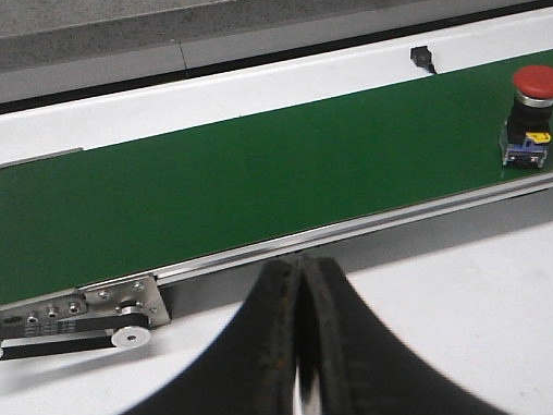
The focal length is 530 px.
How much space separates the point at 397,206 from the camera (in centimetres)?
41.1

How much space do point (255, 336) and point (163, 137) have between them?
0.423 meters

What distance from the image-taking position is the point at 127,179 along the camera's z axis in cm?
46.0

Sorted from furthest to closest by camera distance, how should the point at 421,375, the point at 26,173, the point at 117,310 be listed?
the point at 26,173
the point at 117,310
the point at 421,375

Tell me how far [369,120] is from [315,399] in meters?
0.404

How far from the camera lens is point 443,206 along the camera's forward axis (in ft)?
1.363

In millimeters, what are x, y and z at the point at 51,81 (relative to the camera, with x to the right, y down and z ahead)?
(-265, -149, 636)

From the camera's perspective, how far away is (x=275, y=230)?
1.340 ft

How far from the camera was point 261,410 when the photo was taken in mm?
66

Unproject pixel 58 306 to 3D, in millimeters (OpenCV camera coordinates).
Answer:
(-153, 69, 390)

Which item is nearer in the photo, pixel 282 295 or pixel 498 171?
pixel 282 295

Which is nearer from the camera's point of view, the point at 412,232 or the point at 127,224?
the point at 127,224

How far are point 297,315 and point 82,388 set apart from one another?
36.4 centimetres

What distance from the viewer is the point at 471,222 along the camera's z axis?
47.8 cm

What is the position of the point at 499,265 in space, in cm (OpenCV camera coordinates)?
(18.7, 4.8, 44.8)

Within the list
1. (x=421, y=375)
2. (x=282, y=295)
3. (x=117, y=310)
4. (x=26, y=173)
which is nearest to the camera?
(x=421, y=375)

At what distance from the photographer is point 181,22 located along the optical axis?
604mm

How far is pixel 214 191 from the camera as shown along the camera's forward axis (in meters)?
0.441

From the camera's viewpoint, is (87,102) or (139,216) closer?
(139,216)

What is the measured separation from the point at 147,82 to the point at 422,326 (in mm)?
443

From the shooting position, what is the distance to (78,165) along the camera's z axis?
1.563ft

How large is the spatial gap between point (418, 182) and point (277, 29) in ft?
1.024

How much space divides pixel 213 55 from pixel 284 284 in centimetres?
58.7
